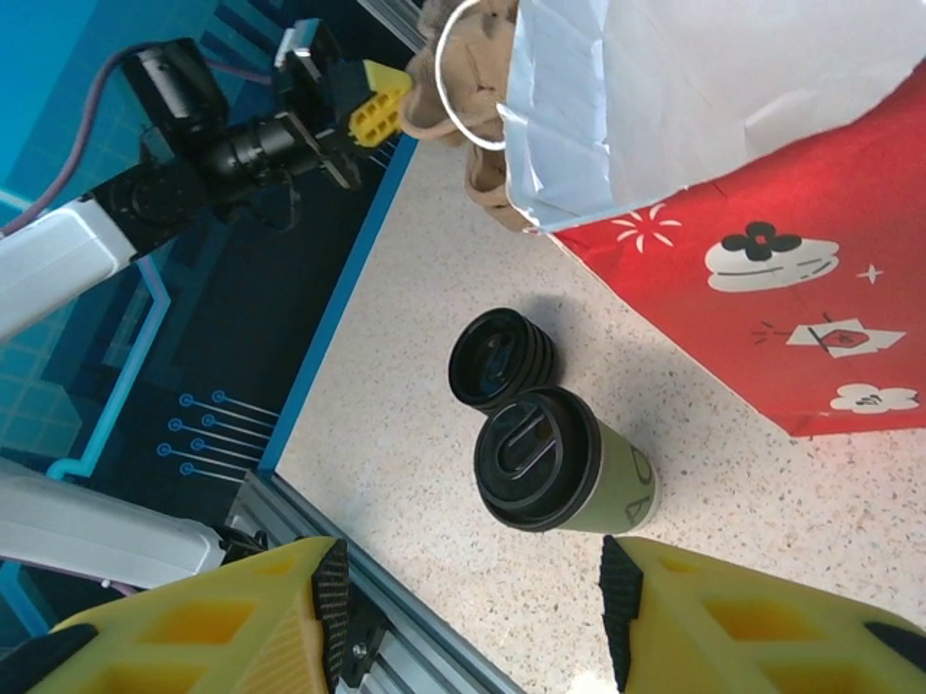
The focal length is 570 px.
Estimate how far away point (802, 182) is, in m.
0.15
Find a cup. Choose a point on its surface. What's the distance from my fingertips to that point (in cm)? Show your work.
Where the fingertips would meet: at (473, 563), depth ≈ 9.3 cm
Cup: at (554, 469), depth ≈ 31.1 cm
Ahead = object depth - fingertip depth = 31.1 - 9.3 = 21.8 cm
Right of the fingertips ≈ 4.8 cm
Down from the fingertips ≈ 2.9 cm
Straight-line distance = sqrt(ahead^2 + right^2 + down^2) = sqrt(21.8^2 + 4.8^2 + 2.9^2) = 22.5 cm
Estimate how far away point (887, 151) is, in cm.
13.4
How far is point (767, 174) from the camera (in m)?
0.15
